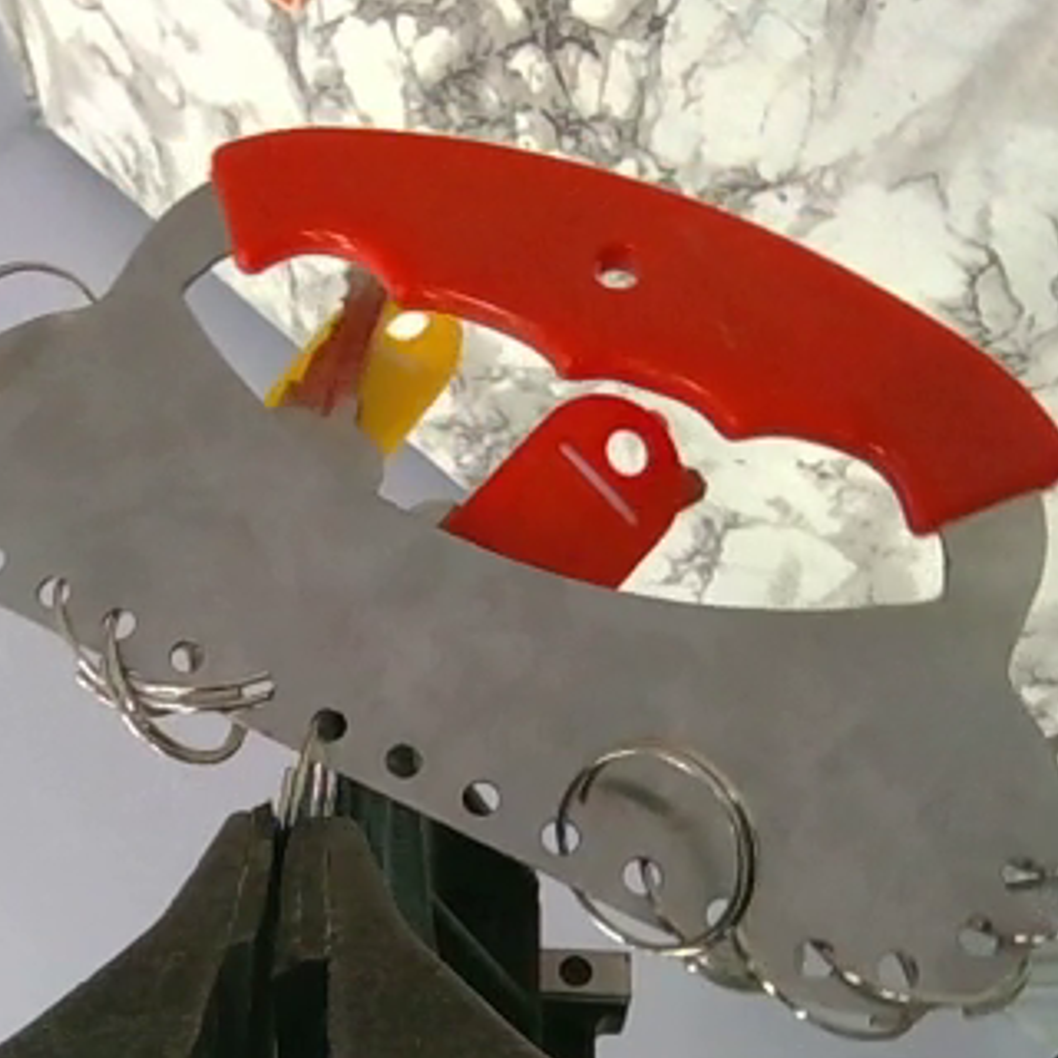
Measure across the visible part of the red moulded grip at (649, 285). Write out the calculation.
Physical span ≈ 2.3 cm
Endpoints: (614, 377), (684, 199)
Span in pixels = sqrt((684 - 614)^2 + (377 - 199)^2) = 191 px
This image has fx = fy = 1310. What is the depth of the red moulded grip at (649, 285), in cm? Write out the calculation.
Distance from the camera = focal length * physical span / span in pixels = 1310 * 2.3 / 191 = 15.8 cm
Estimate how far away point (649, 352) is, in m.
0.162
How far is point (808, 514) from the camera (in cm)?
53.8
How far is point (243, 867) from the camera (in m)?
0.121
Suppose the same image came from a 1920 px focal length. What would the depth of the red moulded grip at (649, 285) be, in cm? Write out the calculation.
Distance from the camera = focal length * physical span / span in pixels = 1920 * 2.3 / 191 = 23.1 cm
